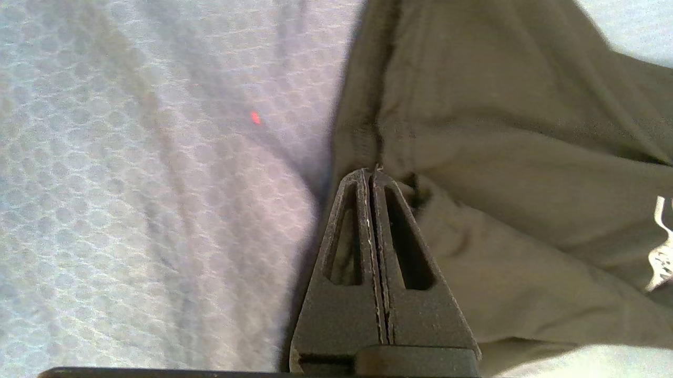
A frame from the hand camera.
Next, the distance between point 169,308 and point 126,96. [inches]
Estimated: 3.6 inches.
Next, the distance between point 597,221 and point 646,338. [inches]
Estimated: 4.3 inches.
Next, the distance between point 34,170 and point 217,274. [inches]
Estimated: 3.3 inches.
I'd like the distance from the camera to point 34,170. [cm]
Approximately 13.2 centimeters.
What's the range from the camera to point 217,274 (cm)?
12.6 centimeters.
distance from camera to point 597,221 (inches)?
Roughly 10.2 inches from the viewpoint.
